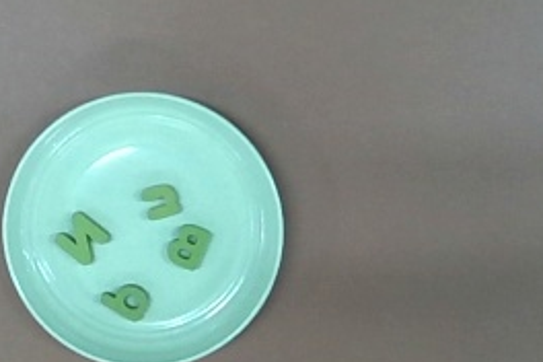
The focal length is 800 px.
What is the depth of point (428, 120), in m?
0.58
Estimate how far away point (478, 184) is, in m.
0.58
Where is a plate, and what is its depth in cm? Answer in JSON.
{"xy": [134, 147], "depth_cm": 57.9}
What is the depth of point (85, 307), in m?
0.59
